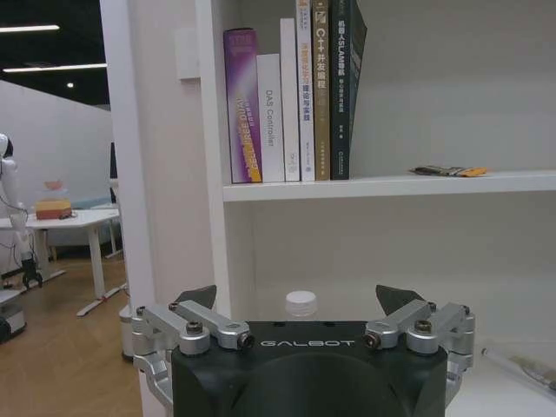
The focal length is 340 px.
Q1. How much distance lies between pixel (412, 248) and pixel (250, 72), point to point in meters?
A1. about 0.44 m

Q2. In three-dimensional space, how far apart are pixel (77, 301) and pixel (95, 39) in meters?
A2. about 4.21 m

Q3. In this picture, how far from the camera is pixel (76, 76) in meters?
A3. about 5.34 m

